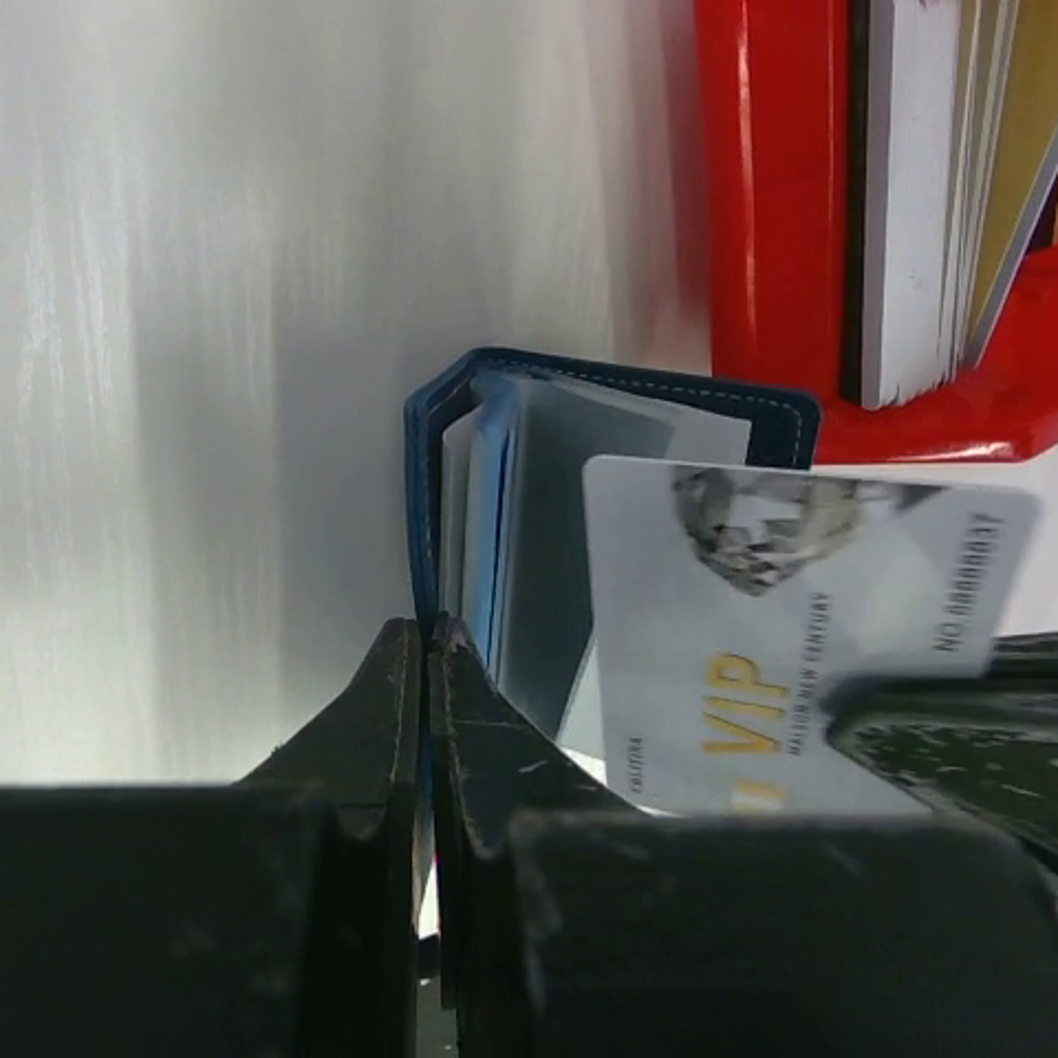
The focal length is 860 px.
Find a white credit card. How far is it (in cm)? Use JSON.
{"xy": [787, 629], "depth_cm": 12.8}
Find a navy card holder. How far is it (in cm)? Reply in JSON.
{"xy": [633, 408], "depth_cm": 15.9}
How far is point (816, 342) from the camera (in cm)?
19.9
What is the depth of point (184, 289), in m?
0.167
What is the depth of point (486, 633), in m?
0.154
